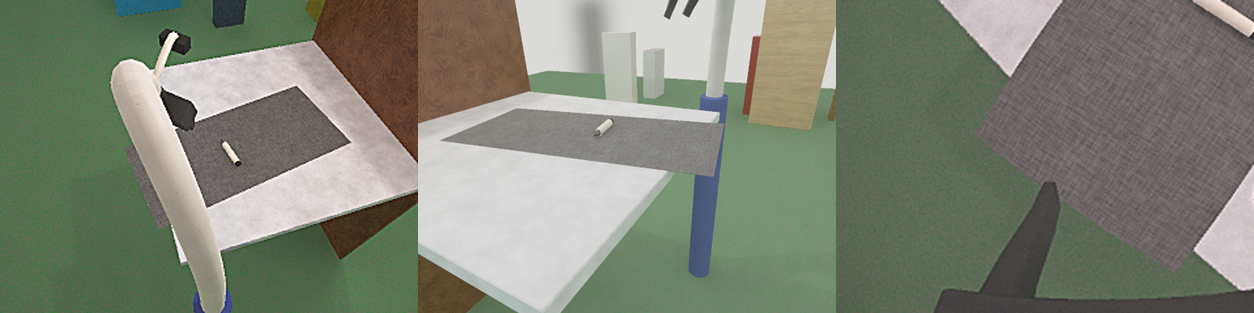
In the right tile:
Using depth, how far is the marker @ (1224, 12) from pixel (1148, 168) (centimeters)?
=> Around 20.0 cm.
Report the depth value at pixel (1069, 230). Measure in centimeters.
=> Around 123.9 cm.
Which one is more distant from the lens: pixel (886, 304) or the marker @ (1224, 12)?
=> Pixel (886, 304).
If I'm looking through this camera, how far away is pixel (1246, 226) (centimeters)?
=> Around 38.4 cm.
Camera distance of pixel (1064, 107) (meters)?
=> Around 0.425 m.
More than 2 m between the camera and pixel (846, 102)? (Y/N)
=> N.
